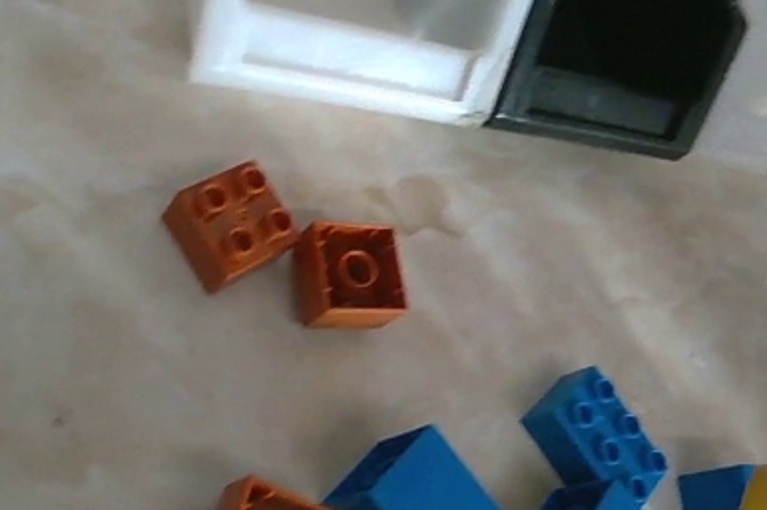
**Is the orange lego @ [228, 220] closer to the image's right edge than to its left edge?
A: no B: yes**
A

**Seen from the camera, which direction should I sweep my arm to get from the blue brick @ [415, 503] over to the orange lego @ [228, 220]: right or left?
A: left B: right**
A

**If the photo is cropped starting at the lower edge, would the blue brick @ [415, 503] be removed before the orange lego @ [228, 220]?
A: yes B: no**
A

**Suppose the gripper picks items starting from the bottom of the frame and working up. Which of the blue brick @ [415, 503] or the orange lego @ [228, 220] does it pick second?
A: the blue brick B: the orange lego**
B

